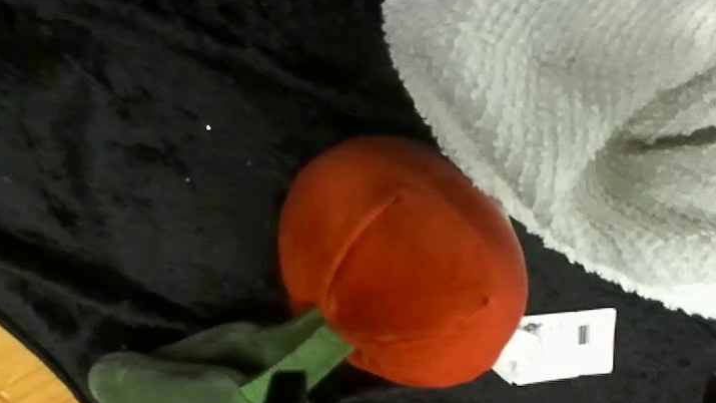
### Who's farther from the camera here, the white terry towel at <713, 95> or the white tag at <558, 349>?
The white tag

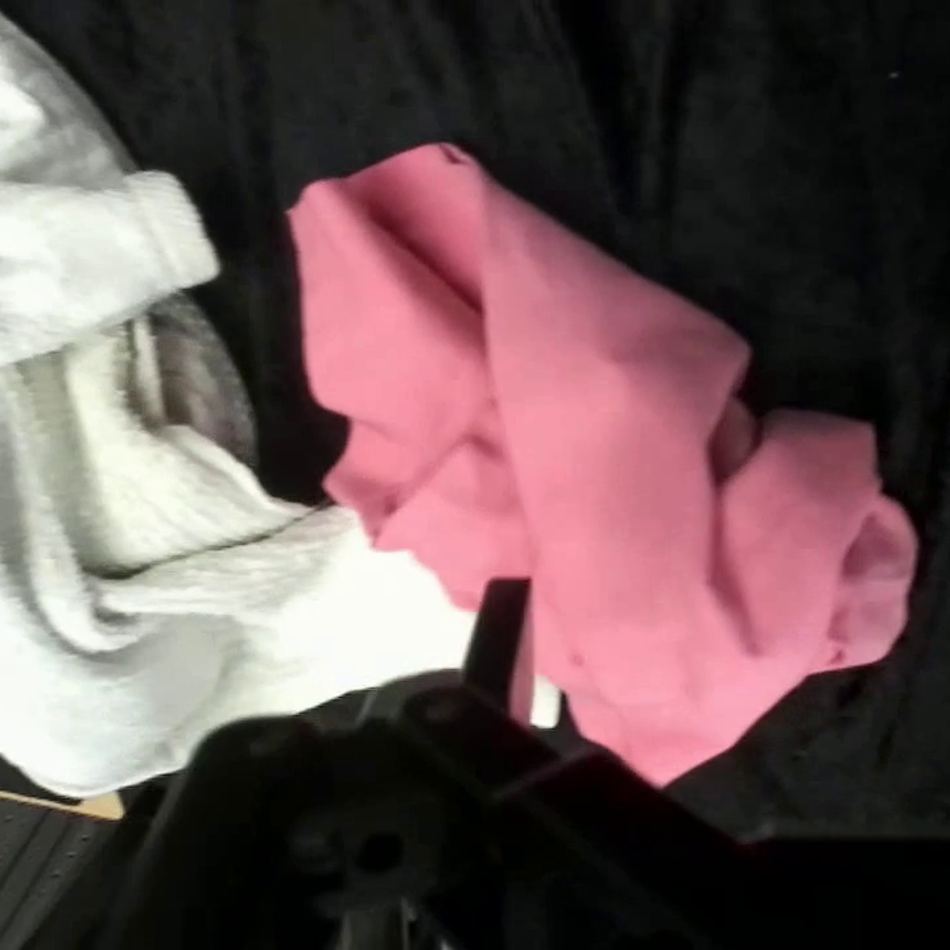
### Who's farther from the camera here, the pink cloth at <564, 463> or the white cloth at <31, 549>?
The white cloth

